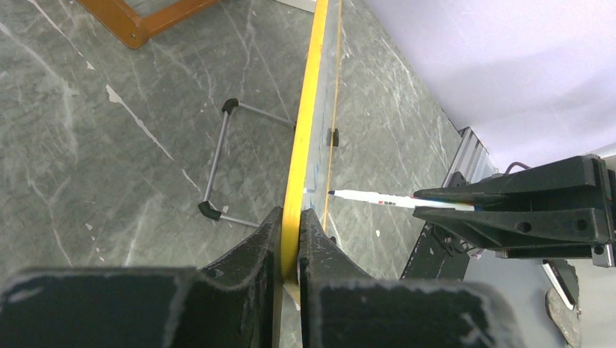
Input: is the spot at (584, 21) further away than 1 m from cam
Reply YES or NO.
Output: NO
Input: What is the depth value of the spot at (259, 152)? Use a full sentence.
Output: As far as I can tell, the spot at (259, 152) is 0.410 m from the camera.
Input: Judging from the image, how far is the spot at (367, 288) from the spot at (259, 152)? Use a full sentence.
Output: The segment joining the spot at (367, 288) and the spot at (259, 152) has a length of 0.383 m.
